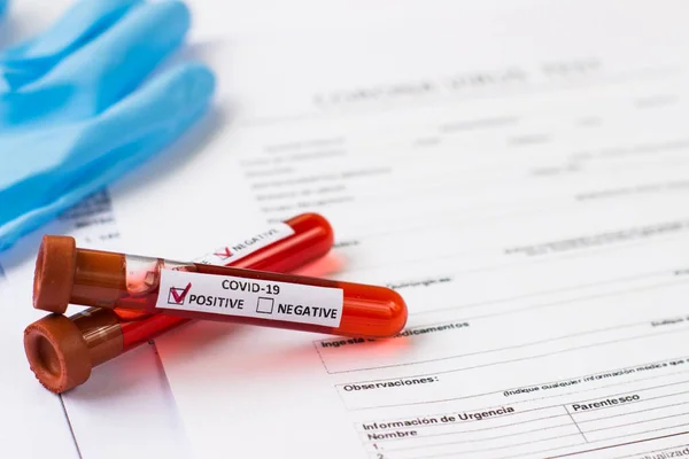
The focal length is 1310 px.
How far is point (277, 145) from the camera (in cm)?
39.7
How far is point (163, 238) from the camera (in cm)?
35.1
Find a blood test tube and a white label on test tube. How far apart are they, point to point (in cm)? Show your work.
Blood test tube: at (209, 290), depth ≈ 29.7 cm
White label on test tube: at (250, 297), depth ≈ 30.1 cm
Difference in the image plane ≈ 0.9 cm
Depth difference = 30.1 - 29.7 = 0.4 cm
Total distance = √(difference in the image plane² + depth difference²) = √(0.9² + 0.4²) = 1.0 cm
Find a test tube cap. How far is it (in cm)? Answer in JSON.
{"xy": [54, 273], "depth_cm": 28.2}
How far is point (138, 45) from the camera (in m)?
0.399
